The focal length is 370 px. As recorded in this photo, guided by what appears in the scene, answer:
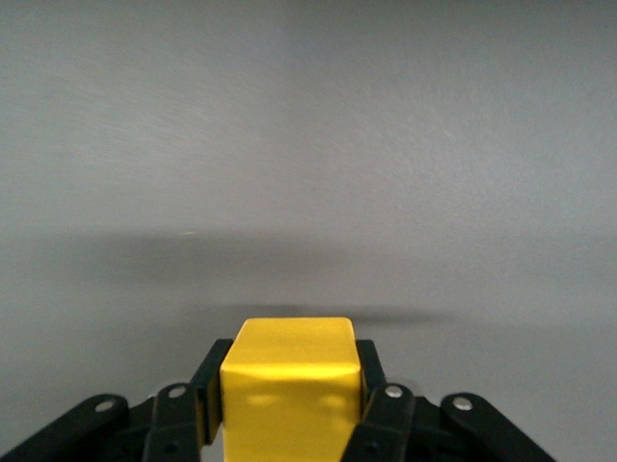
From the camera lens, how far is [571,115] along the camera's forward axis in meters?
0.206

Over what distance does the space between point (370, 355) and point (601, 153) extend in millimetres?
182

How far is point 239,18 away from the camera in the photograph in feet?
0.666

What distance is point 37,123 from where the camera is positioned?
214 millimetres

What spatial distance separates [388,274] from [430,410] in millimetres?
113

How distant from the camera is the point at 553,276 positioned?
0.220m

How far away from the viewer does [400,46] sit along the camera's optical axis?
0.667 feet

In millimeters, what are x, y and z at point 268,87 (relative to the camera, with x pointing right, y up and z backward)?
(-24, 81, -208)

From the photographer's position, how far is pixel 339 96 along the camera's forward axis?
0.208 metres

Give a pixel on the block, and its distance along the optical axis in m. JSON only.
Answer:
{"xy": [290, 379], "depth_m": 0.125}

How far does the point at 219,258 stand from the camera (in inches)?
8.78

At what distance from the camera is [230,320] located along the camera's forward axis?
0.750 feet

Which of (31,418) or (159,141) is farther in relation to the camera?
(31,418)

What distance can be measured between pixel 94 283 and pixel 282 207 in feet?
0.411

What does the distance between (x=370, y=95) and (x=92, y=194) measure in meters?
0.172

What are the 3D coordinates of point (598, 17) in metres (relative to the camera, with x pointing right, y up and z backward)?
(0.154, 0.115, -0.199)

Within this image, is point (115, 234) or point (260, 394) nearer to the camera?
point (260, 394)

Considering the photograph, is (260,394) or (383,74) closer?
(260,394)
